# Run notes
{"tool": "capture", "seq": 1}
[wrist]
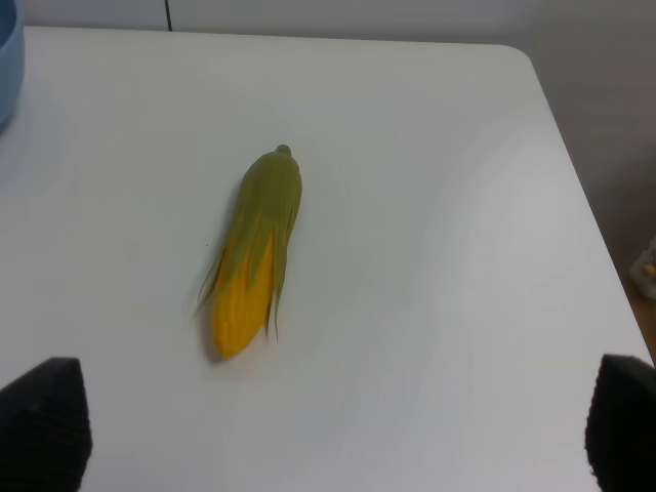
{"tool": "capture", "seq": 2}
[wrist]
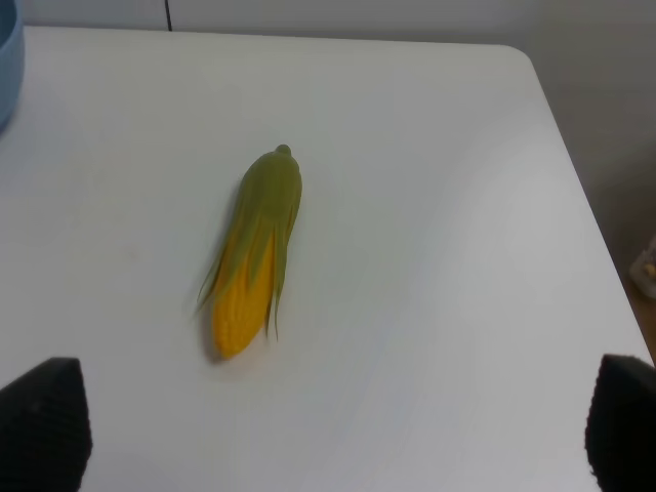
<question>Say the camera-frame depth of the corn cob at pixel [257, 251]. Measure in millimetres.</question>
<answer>Looking through the camera, the corn cob at pixel [257, 251] is about 428 millimeters away.</answer>
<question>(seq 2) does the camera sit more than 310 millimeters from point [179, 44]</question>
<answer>yep</answer>
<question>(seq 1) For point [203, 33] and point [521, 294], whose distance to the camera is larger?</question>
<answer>Measured from the camera, the farther of point [203, 33] and point [521, 294] is point [203, 33].</answer>
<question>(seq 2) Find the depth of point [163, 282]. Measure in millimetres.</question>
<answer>Point [163, 282] has a depth from the camera of 453 millimeters.</answer>
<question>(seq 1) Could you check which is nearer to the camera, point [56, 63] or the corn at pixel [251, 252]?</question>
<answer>Comparing how far point [56, 63] and the corn at pixel [251, 252] are from the camera, the nearer is the corn at pixel [251, 252].</answer>
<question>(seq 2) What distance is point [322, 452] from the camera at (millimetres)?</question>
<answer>Point [322, 452] is at a depth of 383 millimeters.</answer>
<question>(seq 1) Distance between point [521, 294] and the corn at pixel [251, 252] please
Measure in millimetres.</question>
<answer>The corn at pixel [251, 252] lies at a distance from point [521, 294] of about 207 millimeters.</answer>
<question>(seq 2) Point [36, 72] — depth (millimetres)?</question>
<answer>The camera sees point [36, 72] at a depth of 592 millimeters.</answer>
